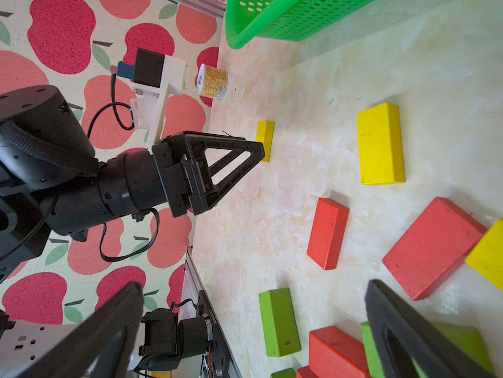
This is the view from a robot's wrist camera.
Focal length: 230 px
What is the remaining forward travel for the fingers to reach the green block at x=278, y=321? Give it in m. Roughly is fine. 0.10 m
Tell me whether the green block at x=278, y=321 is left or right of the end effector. right
